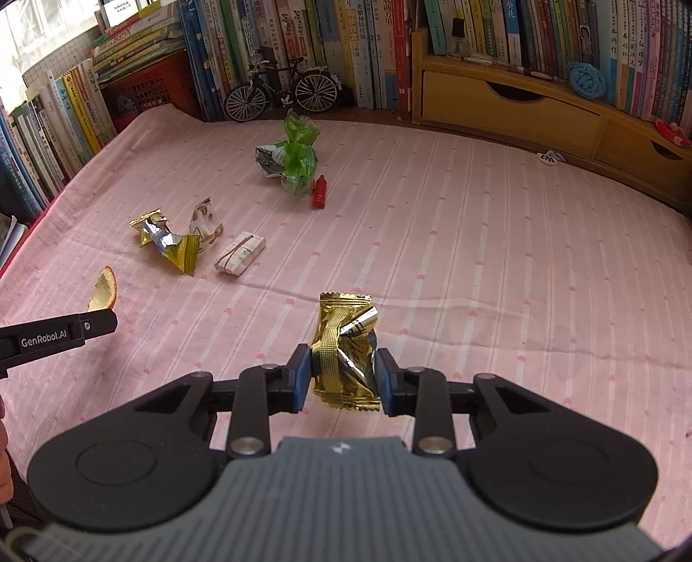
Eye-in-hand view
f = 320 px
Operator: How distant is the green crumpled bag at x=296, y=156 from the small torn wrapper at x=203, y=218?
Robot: Approximately 4.2 inches
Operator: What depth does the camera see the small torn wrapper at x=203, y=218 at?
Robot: Approximately 11.2 inches
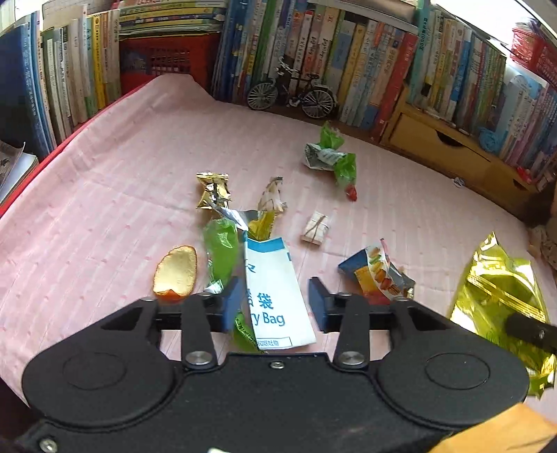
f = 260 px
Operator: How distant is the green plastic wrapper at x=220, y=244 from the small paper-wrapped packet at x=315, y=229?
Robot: Approximately 4.6 inches
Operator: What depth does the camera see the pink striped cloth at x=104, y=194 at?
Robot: Approximately 11.3 inches
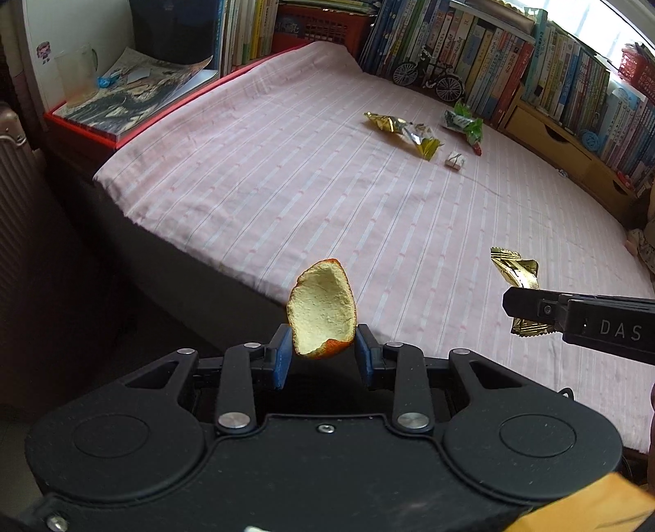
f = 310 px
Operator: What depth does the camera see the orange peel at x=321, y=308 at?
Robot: Approximately 6.5 inches
